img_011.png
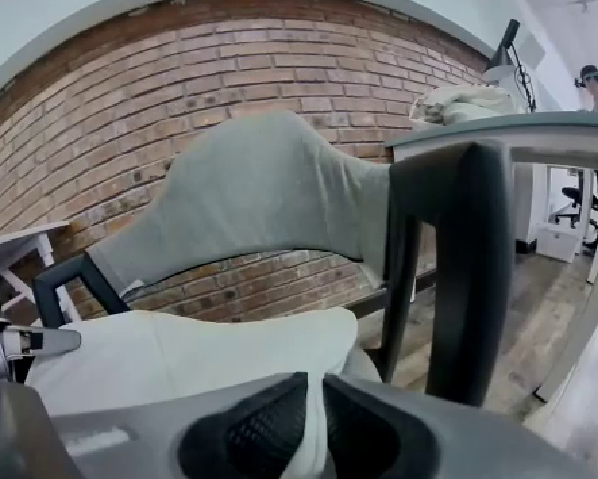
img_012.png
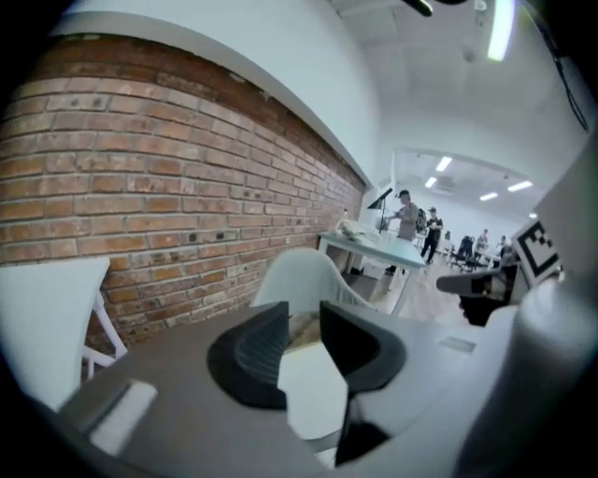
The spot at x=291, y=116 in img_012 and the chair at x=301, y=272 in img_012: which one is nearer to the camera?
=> The chair at x=301, y=272 in img_012
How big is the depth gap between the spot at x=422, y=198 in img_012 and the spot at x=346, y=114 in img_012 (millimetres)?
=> 4110 millimetres
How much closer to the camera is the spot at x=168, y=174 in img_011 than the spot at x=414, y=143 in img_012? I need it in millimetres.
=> 1155 millimetres
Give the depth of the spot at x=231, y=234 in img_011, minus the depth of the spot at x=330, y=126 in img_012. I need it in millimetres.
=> -302 millimetres
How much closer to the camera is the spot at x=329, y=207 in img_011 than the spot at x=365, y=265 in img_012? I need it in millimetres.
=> 1995 millimetres
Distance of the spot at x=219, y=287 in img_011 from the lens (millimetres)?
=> 700 millimetres
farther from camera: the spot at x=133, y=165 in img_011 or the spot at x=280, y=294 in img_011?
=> The spot at x=280, y=294 in img_011
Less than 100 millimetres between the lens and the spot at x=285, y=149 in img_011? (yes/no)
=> No
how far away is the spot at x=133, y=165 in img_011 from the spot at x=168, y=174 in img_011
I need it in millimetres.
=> 327 millimetres
